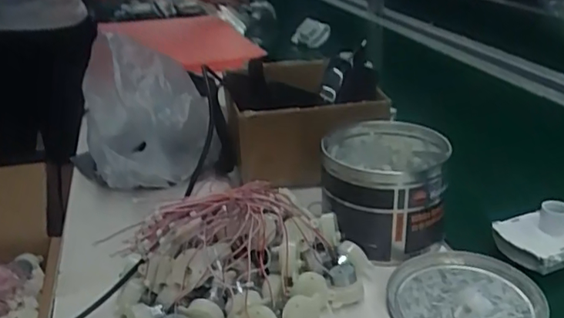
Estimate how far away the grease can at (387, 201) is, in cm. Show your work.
Endpoints: (386, 120), (386, 264)
Actual size ≈ 15.2 cm
Size in pixels = 264 - 120 = 144 px
Focal length ≈ 560 px
Depth = focal length * actual size / size in pixels = 560 * 15.2 / 144 = 59.1 cm
